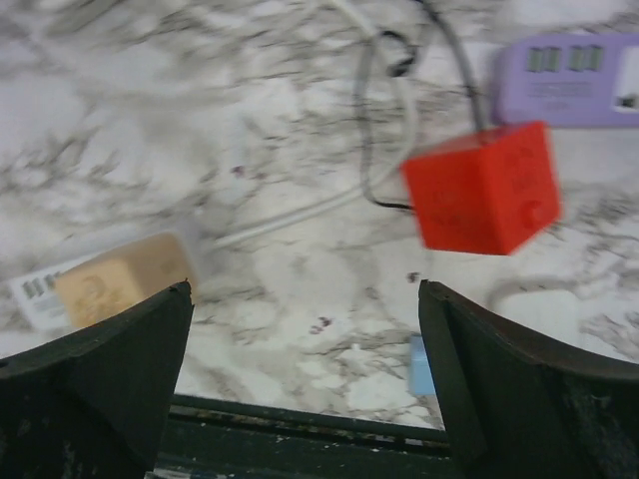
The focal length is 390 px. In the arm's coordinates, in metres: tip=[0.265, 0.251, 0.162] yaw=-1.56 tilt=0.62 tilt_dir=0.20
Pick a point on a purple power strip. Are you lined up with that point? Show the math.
Purple power strip: pixel (562, 79)
Where the gripper would land if it went straight down: (342, 217)
Offset right in the image ≈ 0.128 m
Offset up in the image ≈ 0.089 m
Image right, in the arm's axes = (cos(yaw), sin(yaw)) = (cos(-1.56), sin(-1.56)) = (0.011, -1.000)
Image up, in the arm's axes = (-sin(yaw), cos(yaw)) = (1.000, 0.011)
Move = offset right × image right + offset up × image up = 0.128 × (0.011, -1.000) + 0.089 × (1.000, 0.011) = (0.090, -0.127) m
Target = tip + move = (0.265, 0.251) + (0.090, -0.127) = (0.355, 0.124) m
Distance to move = √(0.090² + (-0.127)²) = 0.156 m
Lined up (within 0.02 m)? 0.156 ≥ 0.02, so no
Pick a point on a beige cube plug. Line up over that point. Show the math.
Beige cube plug: pixel (101, 288)
Where the gripper would land if it went straight down: (342, 217)
Offset right in the image ≈ -0.133 m
Offset up in the image ≈ -0.025 m
Image right, in the arm's axes = (cos(yaw), sin(yaw)) = (cos(-1.56), sin(-1.56)) = (0.011, -1.000)
Image up, in the arm's axes = (-sin(yaw), cos(yaw)) = (1.000, 0.011)
Move = offset right × image right + offset up × image up = -0.133 × (0.011, -1.000) + (-0.025) × (1.000, 0.011) = (-0.026, 0.133) m
Target = tip + move = (0.265, 0.251) + (-0.026, 0.133) = (0.239, 0.384) m
Distance to move = √((-0.026)² + 0.133²) = 0.136 m
Already lined up (within 0.02 m)? 0.136 ≥ 0.02, so no
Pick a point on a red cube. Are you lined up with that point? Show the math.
Red cube: pixel (484, 192)
Where the gripper would land if it went straight down: (342, 217)
Offset right in the image ≈ 0.078 m
Offset up in the image ≈ 0.030 m
Image right, in the arm's axes = (cos(yaw), sin(yaw)) = (cos(-1.56), sin(-1.56)) = (0.011, -1.000)
Image up, in the arm's axes = (-sin(yaw), cos(yaw)) = (1.000, 0.011)
Move = offset right × image right + offset up × image up = 0.078 × (0.011, -1.000) + 0.030 × (1.000, 0.011) = (0.031, -0.078) m
Target = tip + move = (0.265, 0.251) + (0.031, -0.078) = (0.296, 0.173) m
Distance to move = √(0.031² + (-0.078)²) = 0.084 m
Lined up (within 0.02 m)? 0.084 ≥ 0.02, so no
